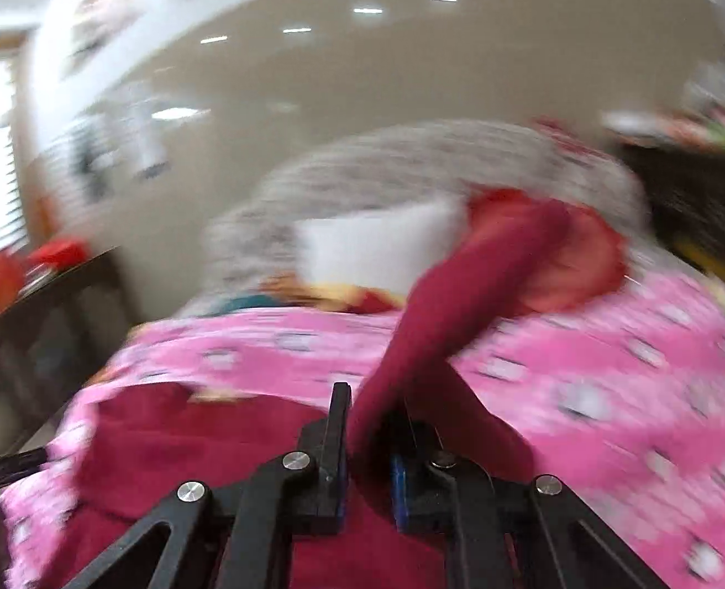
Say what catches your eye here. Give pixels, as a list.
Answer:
- sleeve (466,296)

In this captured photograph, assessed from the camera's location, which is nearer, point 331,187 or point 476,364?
point 476,364

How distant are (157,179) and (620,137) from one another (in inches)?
75.54

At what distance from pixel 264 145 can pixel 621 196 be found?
1.198 m

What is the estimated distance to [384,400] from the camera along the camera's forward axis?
8.1cm

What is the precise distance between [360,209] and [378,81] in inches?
20.31

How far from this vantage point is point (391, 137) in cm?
86.5

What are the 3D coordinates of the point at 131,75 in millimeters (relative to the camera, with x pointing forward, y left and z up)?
(1128, 1124, 1094)

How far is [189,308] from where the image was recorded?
100.7 centimetres

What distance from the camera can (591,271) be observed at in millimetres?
589

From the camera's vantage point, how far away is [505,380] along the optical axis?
325 mm

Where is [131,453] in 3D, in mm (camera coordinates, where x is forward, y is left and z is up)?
(301, 273, -185)

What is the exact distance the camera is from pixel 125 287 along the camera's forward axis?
1.628 meters

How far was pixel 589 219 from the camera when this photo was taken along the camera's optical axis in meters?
0.652

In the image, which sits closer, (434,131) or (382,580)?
(382,580)

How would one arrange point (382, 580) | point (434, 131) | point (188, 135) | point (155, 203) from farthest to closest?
1. point (155, 203)
2. point (188, 135)
3. point (434, 131)
4. point (382, 580)

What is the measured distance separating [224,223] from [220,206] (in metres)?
0.331

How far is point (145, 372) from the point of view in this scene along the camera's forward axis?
44.5 centimetres
